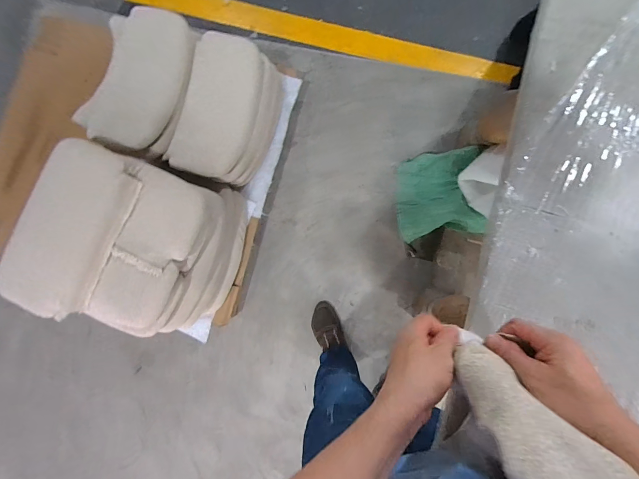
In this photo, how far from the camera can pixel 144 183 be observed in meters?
0.840

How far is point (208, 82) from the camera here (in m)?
0.958

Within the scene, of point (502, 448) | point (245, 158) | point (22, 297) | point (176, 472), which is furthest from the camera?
point (176, 472)

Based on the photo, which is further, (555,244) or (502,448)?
(555,244)

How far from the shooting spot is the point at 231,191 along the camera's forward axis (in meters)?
1.089

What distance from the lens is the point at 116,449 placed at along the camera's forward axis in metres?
1.302

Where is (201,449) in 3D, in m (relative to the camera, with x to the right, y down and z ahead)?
(-0.455, 0.811, 1.232)

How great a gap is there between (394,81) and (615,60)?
85.0 cm

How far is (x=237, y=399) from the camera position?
124.8cm

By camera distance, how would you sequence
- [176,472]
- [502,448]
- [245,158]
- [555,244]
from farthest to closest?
[176,472]
[245,158]
[555,244]
[502,448]

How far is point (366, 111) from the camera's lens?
127.7cm

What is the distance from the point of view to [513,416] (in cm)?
28.1

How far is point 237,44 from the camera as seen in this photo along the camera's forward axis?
972 millimetres

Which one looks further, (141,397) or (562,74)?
(141,397)

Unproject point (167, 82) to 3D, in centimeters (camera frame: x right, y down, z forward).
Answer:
(-48.1, -49.8, 98.9)

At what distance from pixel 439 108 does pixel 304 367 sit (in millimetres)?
1146

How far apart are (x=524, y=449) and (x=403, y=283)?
1.017 m

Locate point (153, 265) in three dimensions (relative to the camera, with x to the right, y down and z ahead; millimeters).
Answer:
(-441, 67, 836)

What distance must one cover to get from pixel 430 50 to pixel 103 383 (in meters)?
1.906

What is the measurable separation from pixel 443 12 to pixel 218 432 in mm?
1968

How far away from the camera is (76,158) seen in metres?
0.824

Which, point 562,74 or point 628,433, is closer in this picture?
point 628,433

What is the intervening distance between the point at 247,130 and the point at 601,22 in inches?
32.86
